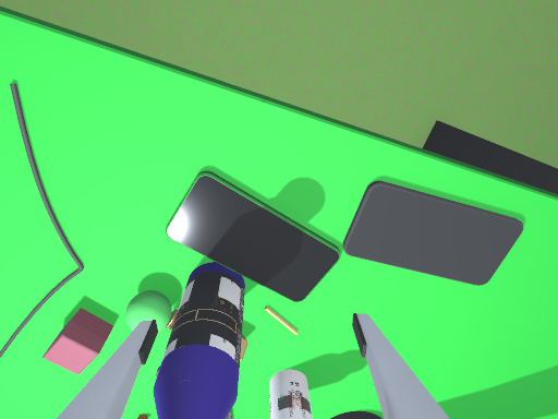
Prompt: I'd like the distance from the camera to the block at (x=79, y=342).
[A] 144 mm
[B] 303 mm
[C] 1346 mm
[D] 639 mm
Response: B

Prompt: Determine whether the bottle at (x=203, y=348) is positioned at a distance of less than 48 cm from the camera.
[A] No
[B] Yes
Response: B

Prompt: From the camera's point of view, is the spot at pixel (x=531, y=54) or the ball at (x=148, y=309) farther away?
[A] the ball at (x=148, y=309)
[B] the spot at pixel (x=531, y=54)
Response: B

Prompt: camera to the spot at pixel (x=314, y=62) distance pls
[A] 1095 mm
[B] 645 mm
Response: A

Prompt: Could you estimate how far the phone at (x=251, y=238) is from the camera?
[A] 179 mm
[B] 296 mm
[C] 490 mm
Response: B

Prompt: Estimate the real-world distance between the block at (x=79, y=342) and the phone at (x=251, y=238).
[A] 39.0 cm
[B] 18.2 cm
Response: B

